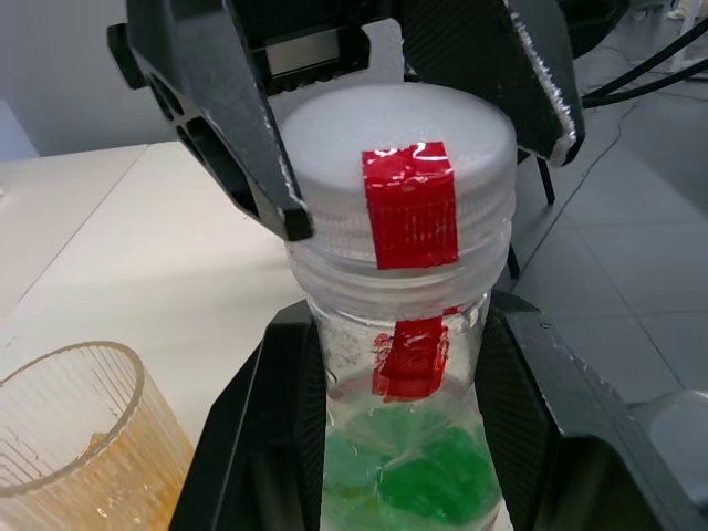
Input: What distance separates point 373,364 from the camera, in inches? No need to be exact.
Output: I'd estimate 3 in.
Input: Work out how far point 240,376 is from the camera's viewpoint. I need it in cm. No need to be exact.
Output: That's 7 cm.
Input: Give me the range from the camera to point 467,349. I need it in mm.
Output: Close to 73 mm.
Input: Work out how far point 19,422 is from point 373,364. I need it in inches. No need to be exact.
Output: About 7 in.
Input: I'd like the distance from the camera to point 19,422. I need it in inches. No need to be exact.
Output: The camera is 7 in from point 19,422.
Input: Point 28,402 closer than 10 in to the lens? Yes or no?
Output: Yes
